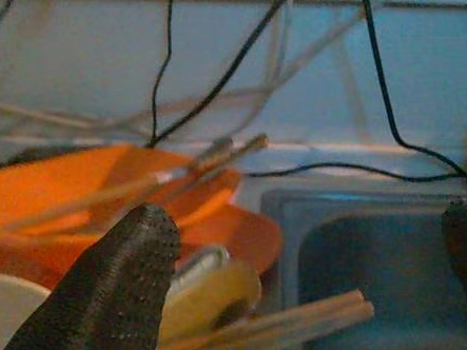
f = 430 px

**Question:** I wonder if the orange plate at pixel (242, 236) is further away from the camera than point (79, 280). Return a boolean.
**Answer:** True

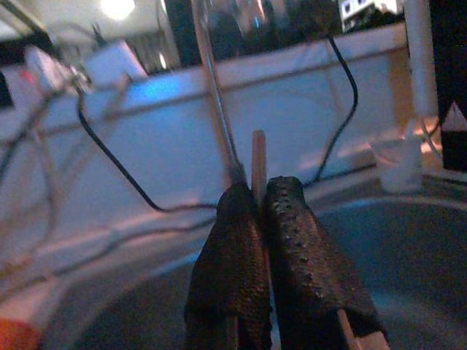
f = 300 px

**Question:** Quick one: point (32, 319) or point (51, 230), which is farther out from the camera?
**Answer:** Point (51, 230).

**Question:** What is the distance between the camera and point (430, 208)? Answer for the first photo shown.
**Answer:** 421 mm.

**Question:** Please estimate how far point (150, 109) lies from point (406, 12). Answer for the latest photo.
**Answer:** 394 mm.

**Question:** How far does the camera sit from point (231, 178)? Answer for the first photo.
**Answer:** 328 mm.

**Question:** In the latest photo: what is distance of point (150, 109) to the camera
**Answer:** 415 mm.

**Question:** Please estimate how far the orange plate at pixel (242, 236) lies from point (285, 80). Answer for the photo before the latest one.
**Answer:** 202 mm.

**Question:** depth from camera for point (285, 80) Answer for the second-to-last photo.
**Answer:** 468 mm.

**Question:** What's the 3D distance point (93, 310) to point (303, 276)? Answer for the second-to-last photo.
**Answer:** 273 mm.

